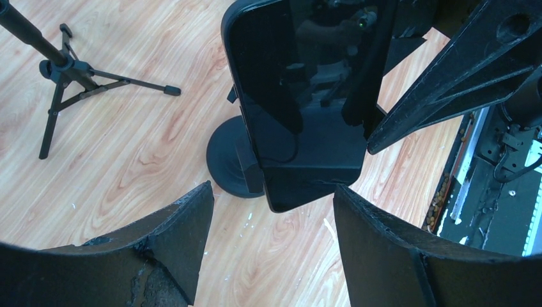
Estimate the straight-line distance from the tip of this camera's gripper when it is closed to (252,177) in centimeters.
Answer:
1.8

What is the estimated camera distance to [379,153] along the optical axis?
1.297 ft

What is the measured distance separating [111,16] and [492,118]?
598 millimetres

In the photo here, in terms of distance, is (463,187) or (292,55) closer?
(292,55)

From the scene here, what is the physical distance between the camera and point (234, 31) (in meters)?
0.10

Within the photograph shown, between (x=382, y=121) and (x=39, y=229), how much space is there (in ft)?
1.32

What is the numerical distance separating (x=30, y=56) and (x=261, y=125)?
17.02 inches

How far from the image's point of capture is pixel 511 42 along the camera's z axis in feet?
0.31

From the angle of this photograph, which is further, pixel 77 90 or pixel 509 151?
pixel 509 151

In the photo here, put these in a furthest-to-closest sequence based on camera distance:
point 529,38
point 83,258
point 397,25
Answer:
1. point 397,25
2. point 529,38
3. point 83,258

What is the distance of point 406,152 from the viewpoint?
15.74 inches

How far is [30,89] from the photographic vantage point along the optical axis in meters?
0.37

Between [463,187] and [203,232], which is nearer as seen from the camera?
[203,232]

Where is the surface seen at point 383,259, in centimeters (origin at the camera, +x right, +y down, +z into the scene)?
(3.2, 3.1, 8.3)

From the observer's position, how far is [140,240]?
0.241 feet

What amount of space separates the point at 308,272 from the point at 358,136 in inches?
9.63

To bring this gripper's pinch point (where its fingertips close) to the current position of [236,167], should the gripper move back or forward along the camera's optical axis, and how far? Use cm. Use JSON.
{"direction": "forward", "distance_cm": 20.9}

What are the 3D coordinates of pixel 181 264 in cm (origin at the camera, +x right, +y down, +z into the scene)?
(-3.3, 3.8, 9.7)

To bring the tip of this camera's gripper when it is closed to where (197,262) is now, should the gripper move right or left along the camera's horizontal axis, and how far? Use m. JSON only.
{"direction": "left", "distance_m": 0.033}

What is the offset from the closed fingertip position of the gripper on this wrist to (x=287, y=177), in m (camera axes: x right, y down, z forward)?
(0.008, -0.004, 0.020)

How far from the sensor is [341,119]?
14.7cm

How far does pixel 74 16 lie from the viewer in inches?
15.79

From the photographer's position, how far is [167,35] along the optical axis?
408 mm

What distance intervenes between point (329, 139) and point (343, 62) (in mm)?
47

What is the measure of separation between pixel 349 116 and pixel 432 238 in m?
0.08

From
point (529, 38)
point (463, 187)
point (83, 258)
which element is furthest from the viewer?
point (463, 187)

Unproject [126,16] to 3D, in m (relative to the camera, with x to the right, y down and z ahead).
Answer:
(-0.224, -0.209, 0.409)
